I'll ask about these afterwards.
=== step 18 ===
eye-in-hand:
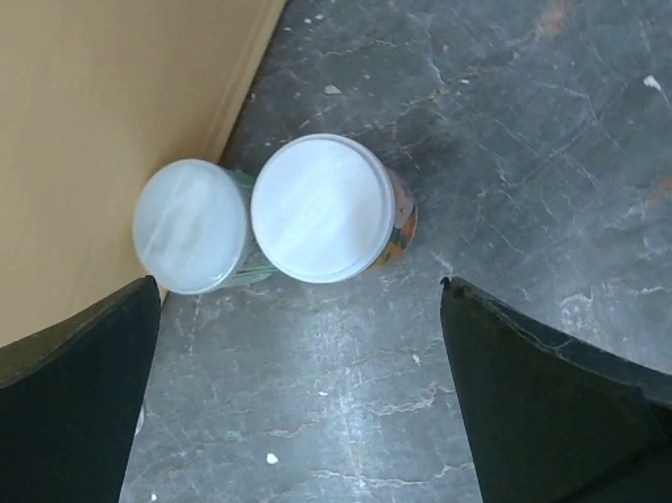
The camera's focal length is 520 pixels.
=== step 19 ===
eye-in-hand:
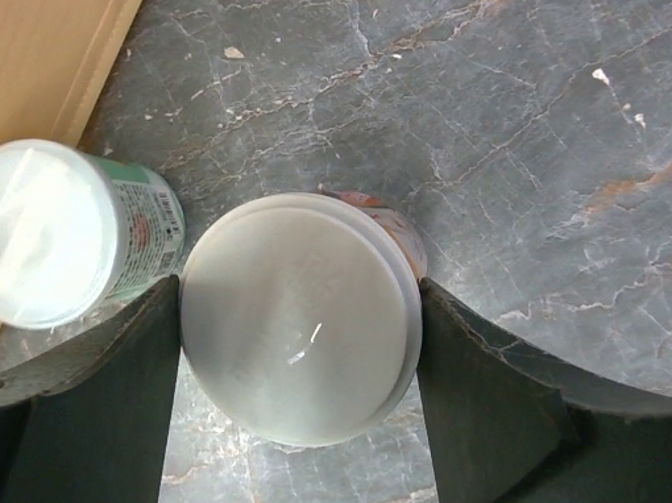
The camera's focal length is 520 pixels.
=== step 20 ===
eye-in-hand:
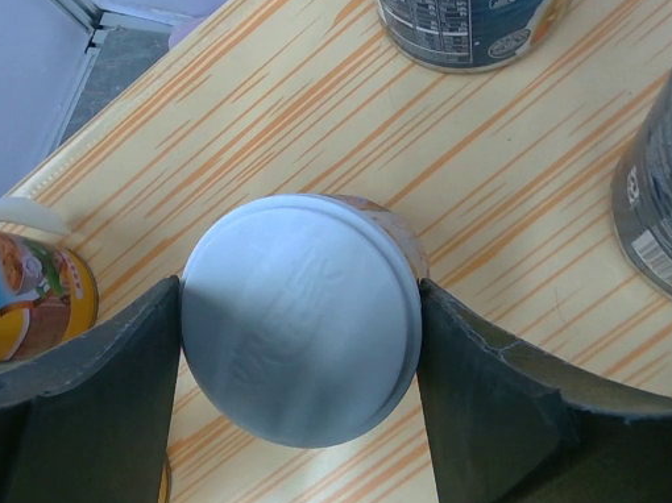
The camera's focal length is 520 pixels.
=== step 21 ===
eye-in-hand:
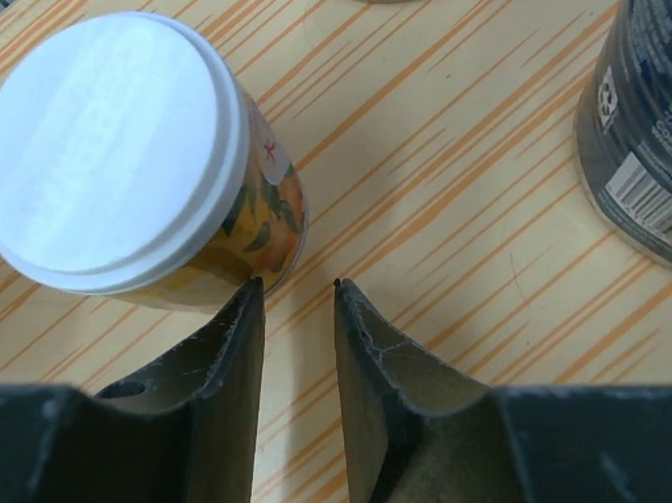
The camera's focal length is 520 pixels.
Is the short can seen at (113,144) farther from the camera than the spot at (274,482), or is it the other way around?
spot at (274,482)
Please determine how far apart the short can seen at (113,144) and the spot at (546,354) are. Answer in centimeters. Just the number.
12.5
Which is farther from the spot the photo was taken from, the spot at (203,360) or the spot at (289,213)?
spot at (289,213)
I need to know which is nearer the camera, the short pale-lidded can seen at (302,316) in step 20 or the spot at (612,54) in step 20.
short pale-lidded can seen at (302,316) in step 20
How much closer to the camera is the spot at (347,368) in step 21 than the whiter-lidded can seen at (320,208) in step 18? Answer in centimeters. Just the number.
11.8
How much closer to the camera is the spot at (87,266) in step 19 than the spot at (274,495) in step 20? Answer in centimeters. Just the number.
4.1
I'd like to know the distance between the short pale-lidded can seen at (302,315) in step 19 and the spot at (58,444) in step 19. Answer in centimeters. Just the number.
6.5
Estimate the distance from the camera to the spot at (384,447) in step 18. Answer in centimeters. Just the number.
29.3
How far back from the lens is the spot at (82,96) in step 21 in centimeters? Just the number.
10.0
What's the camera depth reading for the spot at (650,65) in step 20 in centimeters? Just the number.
20.7
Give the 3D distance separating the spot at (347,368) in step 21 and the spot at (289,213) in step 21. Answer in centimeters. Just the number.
5.3
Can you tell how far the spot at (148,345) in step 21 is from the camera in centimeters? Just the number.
17.2
